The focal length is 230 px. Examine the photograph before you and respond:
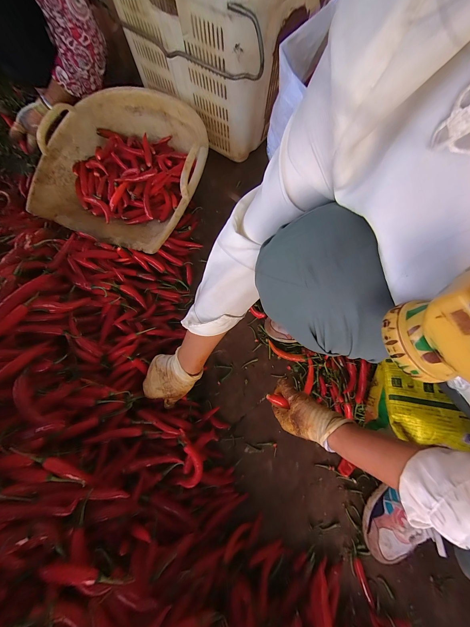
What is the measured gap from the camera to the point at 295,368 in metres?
0.570

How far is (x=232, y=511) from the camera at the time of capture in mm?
468

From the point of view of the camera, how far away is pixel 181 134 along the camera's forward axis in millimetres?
643

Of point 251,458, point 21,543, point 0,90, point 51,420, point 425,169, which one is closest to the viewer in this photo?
point 425,169

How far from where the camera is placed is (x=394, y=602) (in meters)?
0.440

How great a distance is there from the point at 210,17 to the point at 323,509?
1.021 m

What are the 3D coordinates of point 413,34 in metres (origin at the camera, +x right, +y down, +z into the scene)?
(0.074, -0.116, 0.094)

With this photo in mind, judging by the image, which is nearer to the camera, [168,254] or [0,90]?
[168,254]

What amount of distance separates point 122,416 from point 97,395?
65mm

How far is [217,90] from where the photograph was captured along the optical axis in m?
0.579

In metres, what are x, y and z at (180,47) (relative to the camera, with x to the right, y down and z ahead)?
(-0.129, -0.623, 0.531)

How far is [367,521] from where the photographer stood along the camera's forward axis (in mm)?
469

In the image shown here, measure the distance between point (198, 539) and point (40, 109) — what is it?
1019 mm

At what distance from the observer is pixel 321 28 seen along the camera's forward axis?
389 millimetres

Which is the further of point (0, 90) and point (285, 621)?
point (0, 90)

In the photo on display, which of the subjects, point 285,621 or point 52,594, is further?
point 285,621

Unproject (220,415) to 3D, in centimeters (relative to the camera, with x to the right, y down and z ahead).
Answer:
(-3.6, 24.0, 53.0)

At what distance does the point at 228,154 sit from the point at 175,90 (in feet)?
0.691

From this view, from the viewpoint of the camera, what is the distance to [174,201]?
59.8cm

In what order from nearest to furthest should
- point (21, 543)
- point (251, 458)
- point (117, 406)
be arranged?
point (21, 543), point (117, 406), point (251, 458)

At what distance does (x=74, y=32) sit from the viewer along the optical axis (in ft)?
1.584

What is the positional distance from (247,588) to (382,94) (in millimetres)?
683

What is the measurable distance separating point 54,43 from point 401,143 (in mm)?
790
